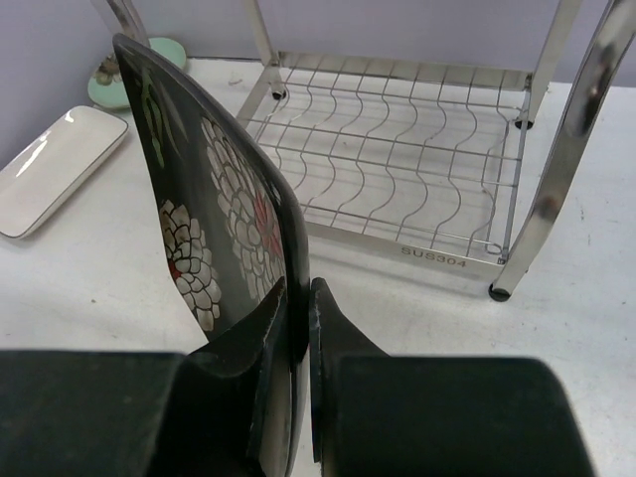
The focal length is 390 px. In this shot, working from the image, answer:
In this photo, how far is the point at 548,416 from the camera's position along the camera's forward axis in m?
0.031

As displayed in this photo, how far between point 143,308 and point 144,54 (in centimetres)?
37.2

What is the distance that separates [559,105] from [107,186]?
68.8 cm

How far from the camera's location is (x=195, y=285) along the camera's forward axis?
0.862 ft

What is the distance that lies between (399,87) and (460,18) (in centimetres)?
12.2

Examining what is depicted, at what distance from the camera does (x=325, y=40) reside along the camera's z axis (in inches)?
25.45

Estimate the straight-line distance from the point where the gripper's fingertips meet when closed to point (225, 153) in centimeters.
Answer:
7.2

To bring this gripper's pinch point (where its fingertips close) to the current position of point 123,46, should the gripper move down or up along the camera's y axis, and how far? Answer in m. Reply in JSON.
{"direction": "up", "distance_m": 0.120}

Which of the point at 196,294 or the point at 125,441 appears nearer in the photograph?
the point at 125,441

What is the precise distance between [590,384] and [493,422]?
43.5 cm

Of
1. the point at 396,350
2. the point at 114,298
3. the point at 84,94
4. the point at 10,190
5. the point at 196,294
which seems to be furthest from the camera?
the point at 84,94

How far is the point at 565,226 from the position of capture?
17.87 inches

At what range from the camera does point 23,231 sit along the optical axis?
56.5cm

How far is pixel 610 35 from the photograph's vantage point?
0.714 ft

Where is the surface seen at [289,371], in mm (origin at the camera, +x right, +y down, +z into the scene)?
(-9, 41, 125)

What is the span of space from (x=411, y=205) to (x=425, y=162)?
0.240 feet

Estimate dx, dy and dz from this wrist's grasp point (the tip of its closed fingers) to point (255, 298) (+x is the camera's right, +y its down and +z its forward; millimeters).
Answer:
(-26, 12, 54)

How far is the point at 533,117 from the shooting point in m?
0.519

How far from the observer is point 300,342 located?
130 mm

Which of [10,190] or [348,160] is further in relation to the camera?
[10,190]

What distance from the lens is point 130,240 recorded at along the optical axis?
0.551m

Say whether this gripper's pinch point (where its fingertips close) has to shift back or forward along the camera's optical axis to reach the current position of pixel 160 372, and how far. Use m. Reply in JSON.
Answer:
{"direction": "back", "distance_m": 0.110}

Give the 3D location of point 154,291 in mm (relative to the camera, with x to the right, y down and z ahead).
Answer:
(-212, 61, 502)

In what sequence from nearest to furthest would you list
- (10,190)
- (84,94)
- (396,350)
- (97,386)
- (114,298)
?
(97,386), (396,350), (114,298), (10,190), (84,94)

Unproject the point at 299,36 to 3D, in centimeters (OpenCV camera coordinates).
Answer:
(-3.2, -35.3, 65.6)

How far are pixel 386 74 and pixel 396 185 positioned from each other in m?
0.169

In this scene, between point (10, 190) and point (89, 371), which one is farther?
point (10, 190)
